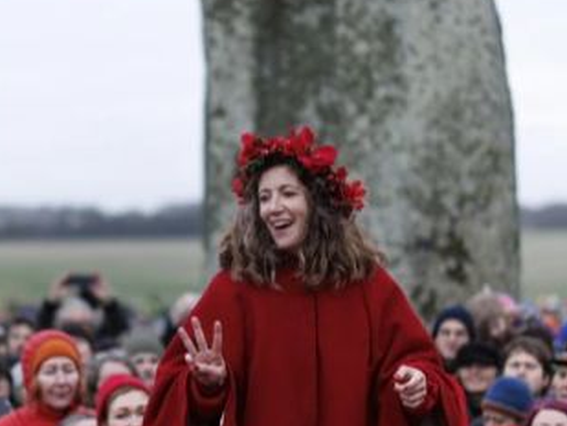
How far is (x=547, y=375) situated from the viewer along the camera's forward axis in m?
11.9

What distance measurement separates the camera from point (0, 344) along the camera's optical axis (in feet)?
51.9

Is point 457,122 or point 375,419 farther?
point 457,122

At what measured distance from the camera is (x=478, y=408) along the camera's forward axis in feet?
38.0

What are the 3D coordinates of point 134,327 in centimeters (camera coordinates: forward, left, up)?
(1800, 104, -80)

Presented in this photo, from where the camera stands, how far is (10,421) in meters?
10.1

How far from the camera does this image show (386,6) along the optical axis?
15.9 metres

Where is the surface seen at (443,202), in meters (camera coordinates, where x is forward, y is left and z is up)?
(16.01, -0.99, 0.06)

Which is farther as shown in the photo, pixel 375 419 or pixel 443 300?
pixel 443 300

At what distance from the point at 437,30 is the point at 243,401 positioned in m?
8.29

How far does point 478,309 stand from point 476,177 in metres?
2.08

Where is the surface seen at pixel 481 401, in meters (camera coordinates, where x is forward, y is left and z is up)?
(11.04, -0.84, -0.80)

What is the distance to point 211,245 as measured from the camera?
638 inches

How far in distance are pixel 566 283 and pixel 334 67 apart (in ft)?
100

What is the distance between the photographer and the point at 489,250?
1616 cm

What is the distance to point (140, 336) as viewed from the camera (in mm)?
14857

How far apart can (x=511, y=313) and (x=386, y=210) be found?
6.11ft

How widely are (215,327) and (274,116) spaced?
8.19 metres

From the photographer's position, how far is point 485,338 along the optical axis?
1359cm

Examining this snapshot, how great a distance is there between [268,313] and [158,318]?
45.4 ft
